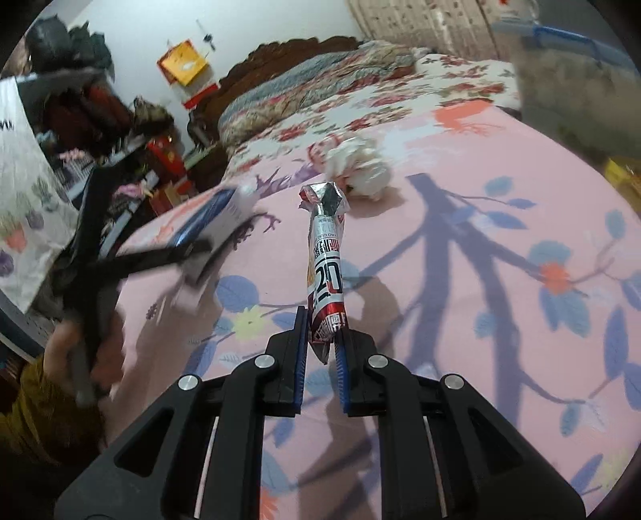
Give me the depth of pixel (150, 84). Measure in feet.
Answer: Approx. 5.0 feet
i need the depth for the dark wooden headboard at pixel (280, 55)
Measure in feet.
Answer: Approx. 5.5 feet
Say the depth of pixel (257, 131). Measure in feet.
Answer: Approx. 4.1 feet
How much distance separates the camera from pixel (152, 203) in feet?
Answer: Approx. 4.8 feet
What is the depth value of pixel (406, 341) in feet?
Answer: Approx. 0.4 feet
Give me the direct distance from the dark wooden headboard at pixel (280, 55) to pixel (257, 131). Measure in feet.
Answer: Approx. 4.0 feet
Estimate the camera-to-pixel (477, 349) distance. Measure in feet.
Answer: Approx. 0.4 feet
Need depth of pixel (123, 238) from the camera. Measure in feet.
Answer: Approx. 3.8 feet
